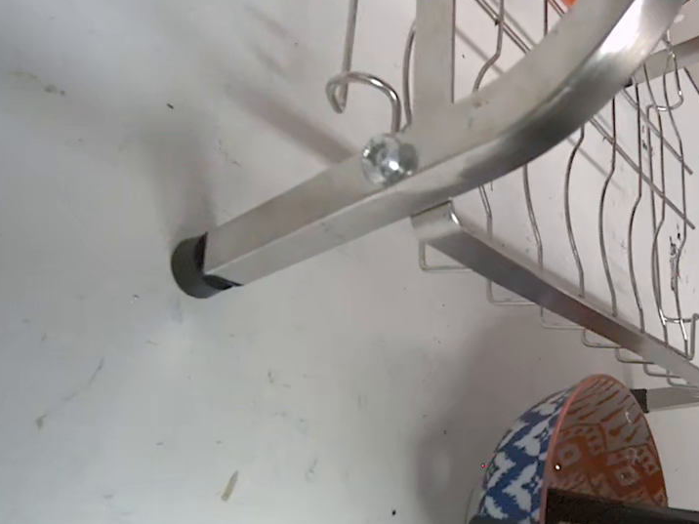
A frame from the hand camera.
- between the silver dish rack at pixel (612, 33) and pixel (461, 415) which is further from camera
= pixel (461, 415)
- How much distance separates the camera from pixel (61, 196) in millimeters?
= 179
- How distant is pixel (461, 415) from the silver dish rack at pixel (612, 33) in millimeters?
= 189
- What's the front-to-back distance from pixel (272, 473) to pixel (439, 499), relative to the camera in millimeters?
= 49
